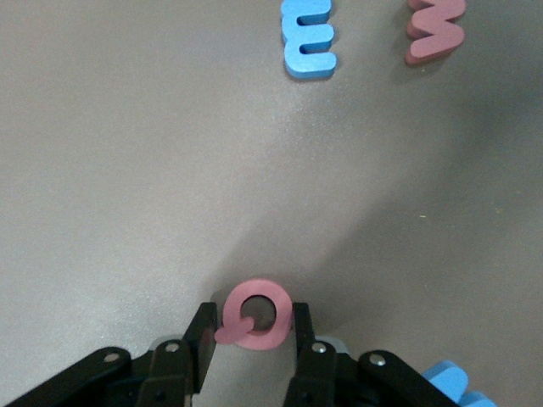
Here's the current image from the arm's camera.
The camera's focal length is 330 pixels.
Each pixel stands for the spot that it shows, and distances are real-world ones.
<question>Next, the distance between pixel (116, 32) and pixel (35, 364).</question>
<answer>6.7 inches.</answer>
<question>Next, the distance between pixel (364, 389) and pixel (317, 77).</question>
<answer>5.3 inches.</answer>
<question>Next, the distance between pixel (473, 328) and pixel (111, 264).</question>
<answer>7.0 inches.</answer>
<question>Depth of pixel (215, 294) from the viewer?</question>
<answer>6.3 inches.</answer>
